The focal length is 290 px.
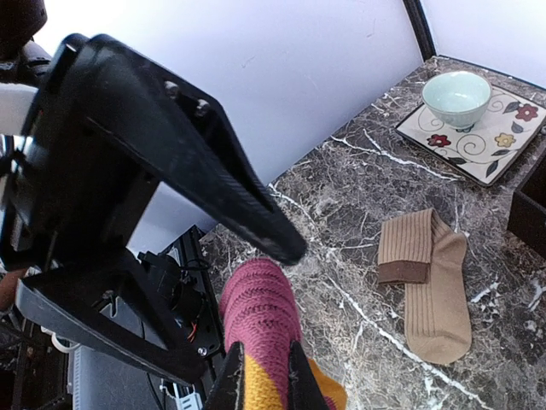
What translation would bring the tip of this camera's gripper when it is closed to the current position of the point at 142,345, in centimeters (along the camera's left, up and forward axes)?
(4.4, 0.1, -0.2)

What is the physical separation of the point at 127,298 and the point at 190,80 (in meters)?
0.46

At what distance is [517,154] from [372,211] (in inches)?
9.55

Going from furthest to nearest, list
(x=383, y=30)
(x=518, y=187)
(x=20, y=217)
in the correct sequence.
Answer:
1. (x=383, y=30)
2. (x=518, y=187)
3. (x=20, y=217)

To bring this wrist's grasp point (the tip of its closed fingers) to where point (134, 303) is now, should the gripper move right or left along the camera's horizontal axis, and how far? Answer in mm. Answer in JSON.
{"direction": "left", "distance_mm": 58}

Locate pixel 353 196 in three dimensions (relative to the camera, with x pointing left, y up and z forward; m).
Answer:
(-0.143, 0.015, 0.457)

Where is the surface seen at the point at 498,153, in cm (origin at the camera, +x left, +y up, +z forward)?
(-34.3, 7.6, 32.9)

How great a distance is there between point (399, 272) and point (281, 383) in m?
0.31

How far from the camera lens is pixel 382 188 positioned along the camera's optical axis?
0.43m

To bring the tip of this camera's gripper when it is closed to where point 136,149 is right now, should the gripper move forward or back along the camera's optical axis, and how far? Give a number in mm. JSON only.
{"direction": "back", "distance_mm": 25}

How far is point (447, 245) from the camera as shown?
314mm

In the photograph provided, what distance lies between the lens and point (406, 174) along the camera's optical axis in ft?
1.38

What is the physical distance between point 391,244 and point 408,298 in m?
0.08

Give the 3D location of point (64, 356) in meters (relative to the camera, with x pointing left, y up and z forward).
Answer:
(1.979, -1.491, 2.151)

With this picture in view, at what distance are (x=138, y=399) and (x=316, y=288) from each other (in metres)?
0.38

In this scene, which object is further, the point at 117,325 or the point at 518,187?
the point at 518,187

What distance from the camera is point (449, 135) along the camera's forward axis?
40.2 cm

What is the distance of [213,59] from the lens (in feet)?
1.56

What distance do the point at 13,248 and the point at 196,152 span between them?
9.2 cm

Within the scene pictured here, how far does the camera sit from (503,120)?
352 millimetres

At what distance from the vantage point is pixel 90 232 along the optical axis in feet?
0.36

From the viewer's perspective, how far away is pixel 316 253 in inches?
16.89

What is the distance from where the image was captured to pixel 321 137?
0.63m

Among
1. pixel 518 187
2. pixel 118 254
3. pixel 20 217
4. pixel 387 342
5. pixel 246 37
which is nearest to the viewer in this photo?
pixel 20 217

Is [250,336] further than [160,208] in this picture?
No

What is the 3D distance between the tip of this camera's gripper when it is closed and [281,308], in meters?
0.02

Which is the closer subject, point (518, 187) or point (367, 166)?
point (518, 187)
